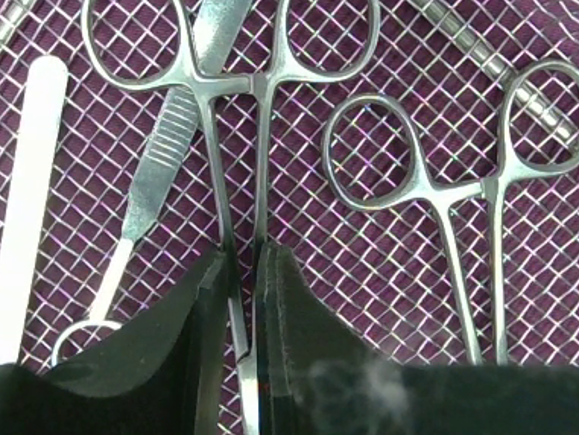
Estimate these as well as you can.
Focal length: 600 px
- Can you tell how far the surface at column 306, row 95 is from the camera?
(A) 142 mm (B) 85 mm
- A
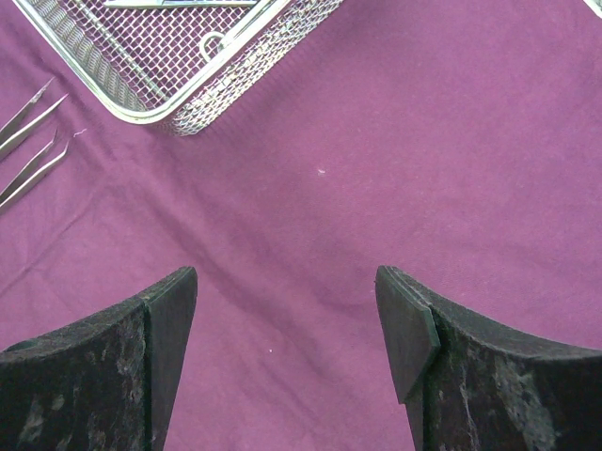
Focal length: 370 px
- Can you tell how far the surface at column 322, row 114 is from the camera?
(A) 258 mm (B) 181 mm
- A
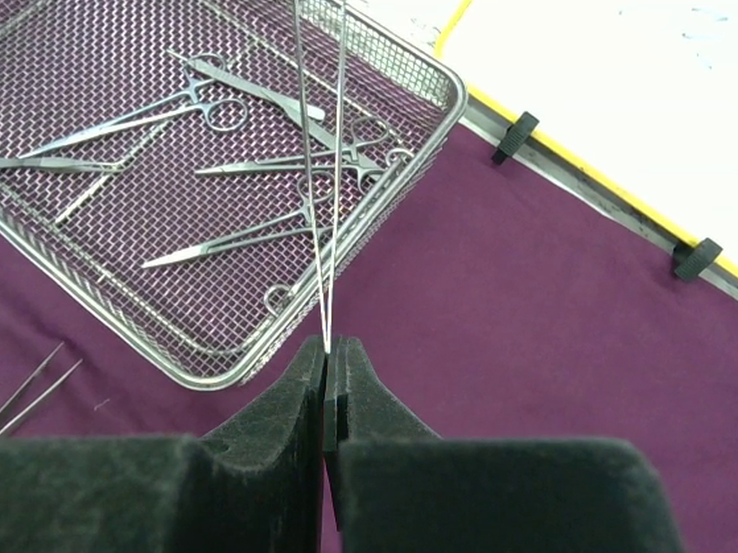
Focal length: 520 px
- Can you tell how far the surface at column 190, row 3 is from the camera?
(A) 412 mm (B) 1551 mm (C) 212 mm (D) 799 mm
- A
